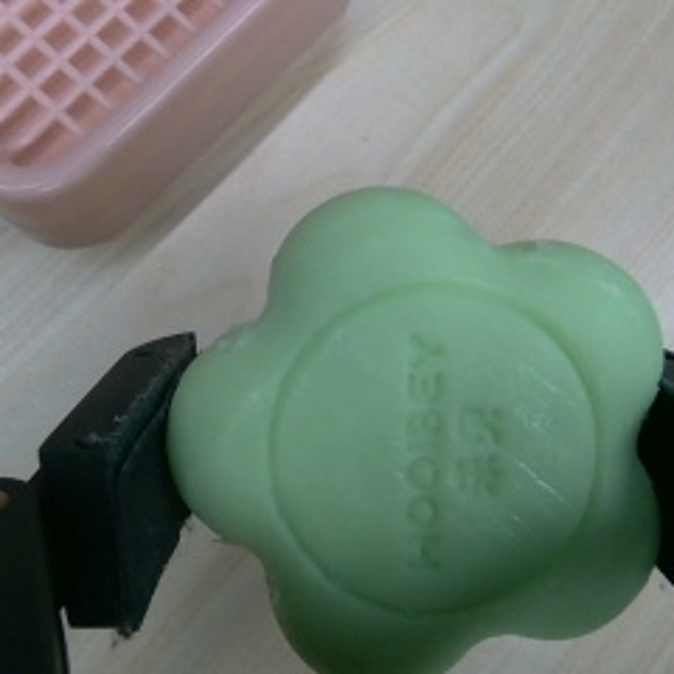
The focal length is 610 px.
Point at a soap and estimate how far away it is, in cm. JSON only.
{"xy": [405, 419], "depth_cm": 7.0}
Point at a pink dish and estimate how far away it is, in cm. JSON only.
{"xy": [68, 96], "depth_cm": 15.0}
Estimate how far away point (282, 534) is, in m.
0.073
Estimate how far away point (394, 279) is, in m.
0.069
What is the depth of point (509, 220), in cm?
17.4
